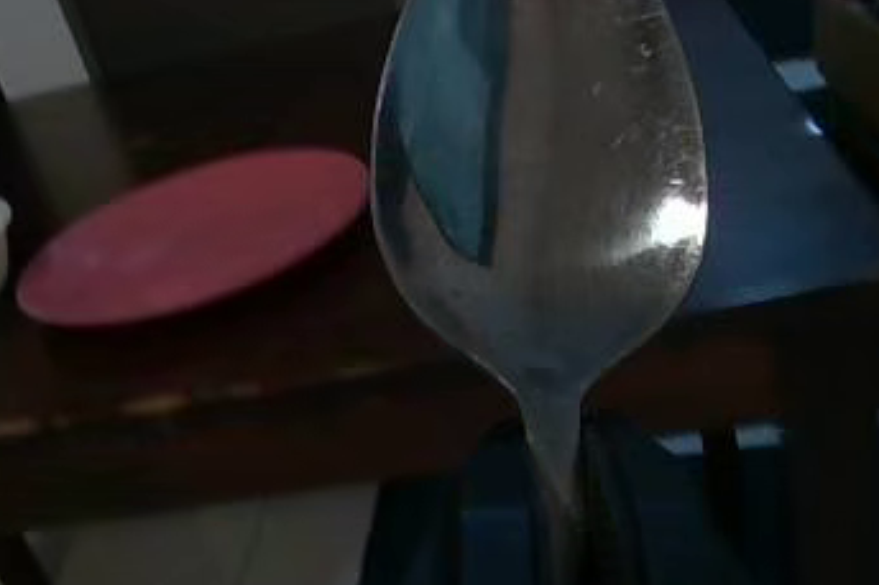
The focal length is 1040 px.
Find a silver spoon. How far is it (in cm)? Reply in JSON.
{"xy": [586, 192], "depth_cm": 11.1}
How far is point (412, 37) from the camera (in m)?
0.13
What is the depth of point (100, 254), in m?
0.60
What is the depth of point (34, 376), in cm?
49.3
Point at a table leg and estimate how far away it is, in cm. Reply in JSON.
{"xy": [831, 364], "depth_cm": 42.0}
